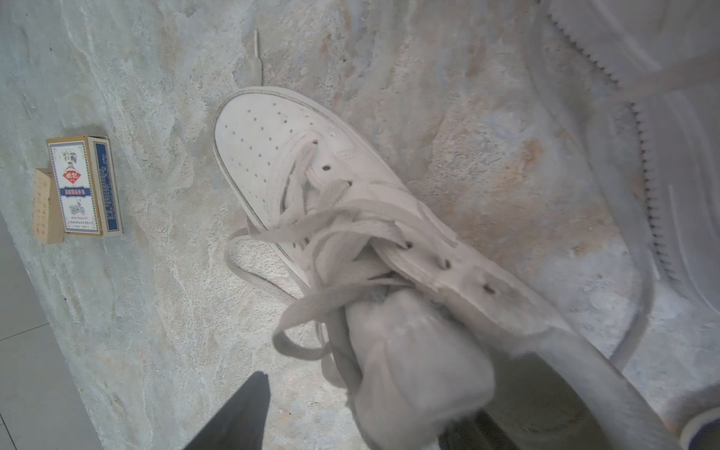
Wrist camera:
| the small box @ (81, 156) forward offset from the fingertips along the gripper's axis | 0.172 meters |
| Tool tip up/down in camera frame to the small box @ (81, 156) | up |
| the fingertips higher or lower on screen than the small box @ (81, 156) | lower |
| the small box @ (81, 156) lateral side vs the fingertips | left |
